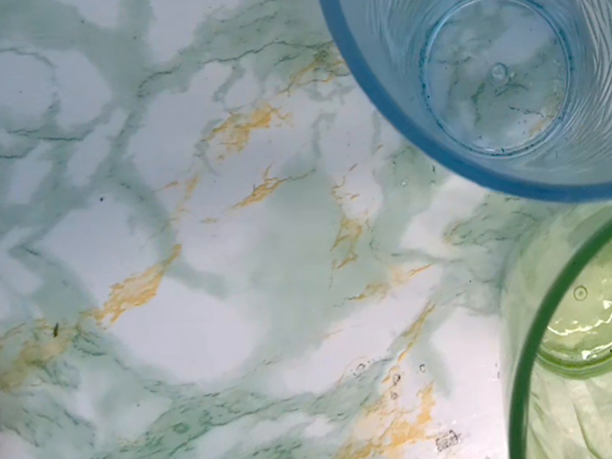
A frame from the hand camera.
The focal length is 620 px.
From the lens, the point at (486, 251) is about 0.232 metres away.
The point at (365, 69) and the point at (157, 154) are 0.167 metres apart.
Out of the point at (481, 252) and the point at (365, 69), closest to the camera is the point at (365, 69).
